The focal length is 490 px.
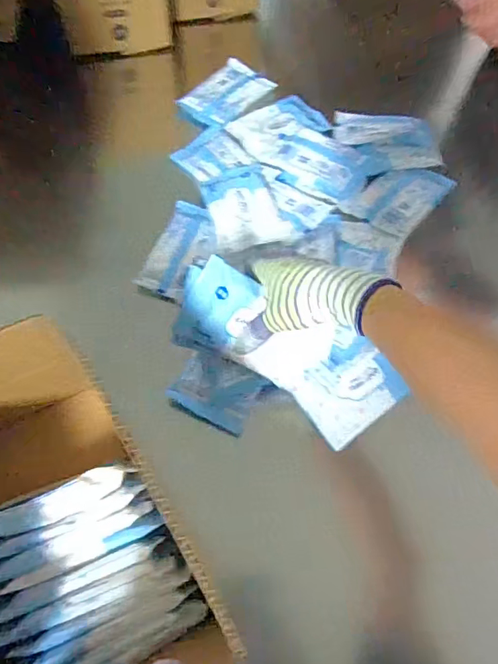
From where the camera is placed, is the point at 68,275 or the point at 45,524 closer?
the point at 45,524

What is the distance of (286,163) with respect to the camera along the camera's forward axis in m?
0.669

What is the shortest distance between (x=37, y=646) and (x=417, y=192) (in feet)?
2.092

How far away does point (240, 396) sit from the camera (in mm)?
510

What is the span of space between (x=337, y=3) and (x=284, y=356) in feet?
2.986

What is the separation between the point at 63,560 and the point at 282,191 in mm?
484

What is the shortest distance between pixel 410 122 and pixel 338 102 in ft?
1.675

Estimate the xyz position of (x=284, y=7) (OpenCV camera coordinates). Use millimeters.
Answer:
(79, -711, 1066)

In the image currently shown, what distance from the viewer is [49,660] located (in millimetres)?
327

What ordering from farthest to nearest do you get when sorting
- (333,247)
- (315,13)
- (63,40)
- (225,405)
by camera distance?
(315,13)
(63,40)
(333,247)
(225,405)

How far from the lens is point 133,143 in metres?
0.883

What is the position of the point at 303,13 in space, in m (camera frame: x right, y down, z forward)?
(0.119, -0.696, 1.063)

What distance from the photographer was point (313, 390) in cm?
51.6

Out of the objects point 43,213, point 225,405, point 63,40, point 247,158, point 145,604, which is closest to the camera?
point 145,604

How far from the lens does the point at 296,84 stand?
3.801 ft

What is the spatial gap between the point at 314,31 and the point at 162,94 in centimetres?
44.2

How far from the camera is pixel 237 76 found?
2.527 feet

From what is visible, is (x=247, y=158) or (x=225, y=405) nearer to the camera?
(x=225, y=405)

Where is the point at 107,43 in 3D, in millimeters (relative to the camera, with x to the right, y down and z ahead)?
(-228, -463, 783)

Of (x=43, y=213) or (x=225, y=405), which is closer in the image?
(x=225, y=405)

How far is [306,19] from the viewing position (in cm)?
107.0

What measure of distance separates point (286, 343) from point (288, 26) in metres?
0.904

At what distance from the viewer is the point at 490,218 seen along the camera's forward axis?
2.724ft
